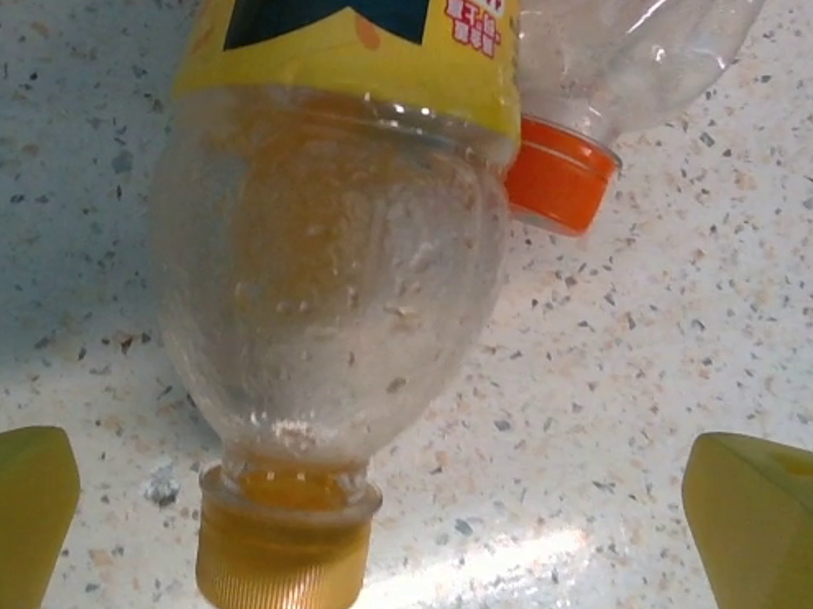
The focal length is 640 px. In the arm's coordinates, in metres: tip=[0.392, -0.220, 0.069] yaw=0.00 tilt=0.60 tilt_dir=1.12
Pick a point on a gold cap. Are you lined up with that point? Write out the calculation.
Gold cap: pixel (284, 562)
Spot straight below the gripper: (360, 445)
Offset right in the picture ≈ -0.011 m
Offset up in the picture ≈ -0.019 m
Picture right, in the arm's axes = (cos(yaw), sin(yaw)) = (cos(0.00), sin(0.00)) = (1.000, 0.000)
Picture up, in the arm's axes = (-sin(yaw), cos(yaw)) = (0.000, 1.000)
Move = offset right · picture right + offset up · picture up = -0.011 · (1.000, 0.000) + (-0.019) · (0.000, 1.000) = (-0.011, -0.019) m
New position = tip + move = (0.392, -0.220) + (-0.011, -0.019) = (0.381, -0.239) m
Length of the move = √((-0.011)² + (-0.019)²) = 0.022 m
Lined up (within 0.02 m)? 0.022 ≥ 0.02, so no
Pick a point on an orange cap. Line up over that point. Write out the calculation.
Orange cap: pixel (562, 176)
Spot straight below the gripper: (360, 445)
Offset right in the picture ≈ 0.046 m
Offset up in the picture ≈ 0.047 m
Picture right, in the arm's axes = (cos(yaw), sin(yaw)) = (cos(0.00), sin(0.00)) = (1.000, 0.000)
Picture up, in the arm's axes = (-sin(yaw), cos(yaw)) = (0.000, 1.000)
Move = offset right · picture right + offset up · picture up = 0.046 · (1.000, 0.000) + 0.047 · (0.000, 1.000) = (0.046, 0.047) m
New position = tip + move = (0.392, -0.220) + (0.046, 0.047) = (0.438, -0.173) m
Length of the move = √(0.046² + 0.047²) = 0.066 m
Lined up to begin with (within 0.02 m)? 0.066 ≥ 0.02, so no
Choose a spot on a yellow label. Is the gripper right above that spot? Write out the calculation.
Yellow label: pixel (337, 17)
Spot straight below the gripper: (360, 445)
Offset right in the picture ≈ -0.007 m
Offset up in the picture ≈ 0.064 m
Picture right, in the arm's axes = (cos(yaw), sin(yaw)) = (cos(0.00), sin(0.00)) = (1.000, 0.000)
Picture up, in the arm's axes = (-sin(yaw), cos(yaw)) = (0.000, 1.000)
Move = offset right · picture right + offset up · picture up = -0.007 · (1.000, 0.000) + 0.064 · (0.000, 1.000) = (-0.007, 0.064) m
New position = tip + move = (0.392, -0.220) + (-0.007, 0.064) = (0.385, -0.156) m
Length of the move = √((-0.007)² + 0.064²) = 0.064 m
Lined up (within 0.02 m)? 0.064 ≥ 0.02, so no
